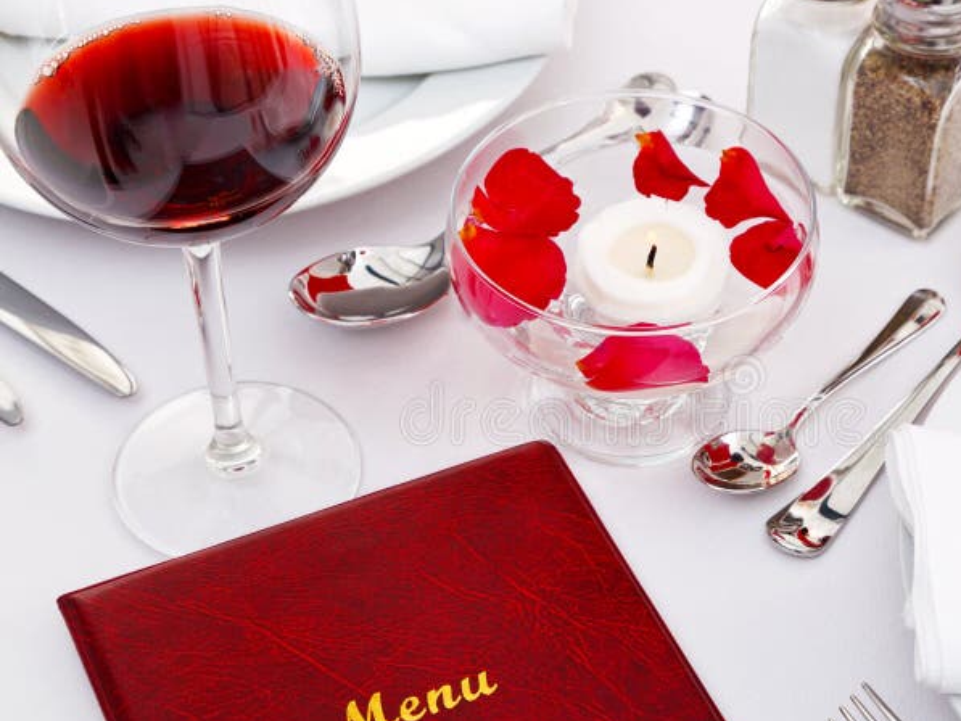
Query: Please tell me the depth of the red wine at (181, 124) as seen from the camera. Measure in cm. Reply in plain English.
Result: I'd say 60.6 cm.
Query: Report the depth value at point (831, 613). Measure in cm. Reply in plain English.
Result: About 66.1 cm.
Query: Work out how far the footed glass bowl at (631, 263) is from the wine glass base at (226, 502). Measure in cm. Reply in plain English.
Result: Looks like 14.4 cm.
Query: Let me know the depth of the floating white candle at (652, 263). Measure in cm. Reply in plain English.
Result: 70.2 cm.
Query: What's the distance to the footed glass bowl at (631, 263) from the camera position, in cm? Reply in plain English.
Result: The camera is 70.5 cm from the footed glass bowl at (631, 263).
